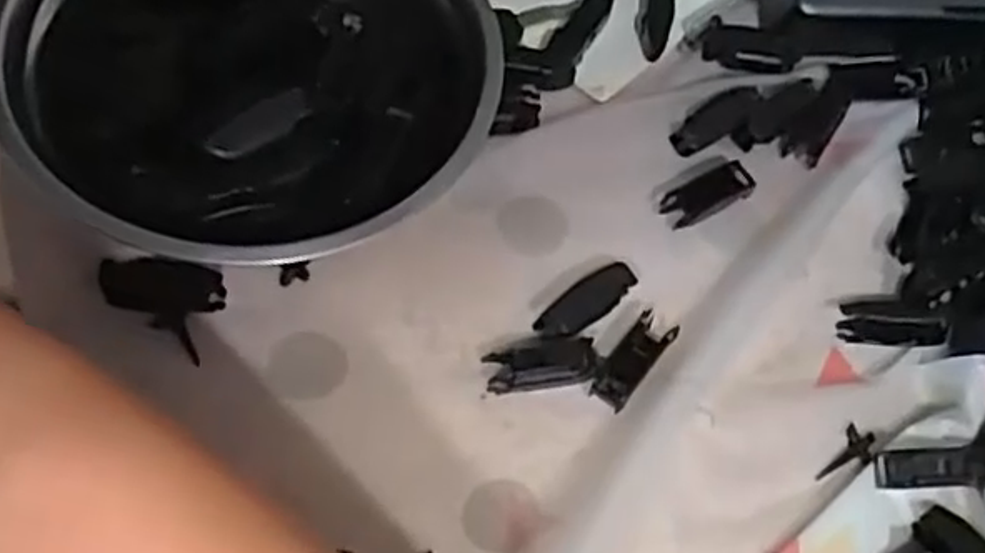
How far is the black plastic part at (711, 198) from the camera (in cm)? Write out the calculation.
Edge pixels: (662, 216), (747, 170)
Actual span ≈ 4.7 cm
Apparent span = √((747 - 662)² + (216 - 170)²) = 97 px
Focal length ≈ 1000 px
Distance = focal length · actual span / apparent span = 1000 · 4.7 / 97 = 48.5 cm
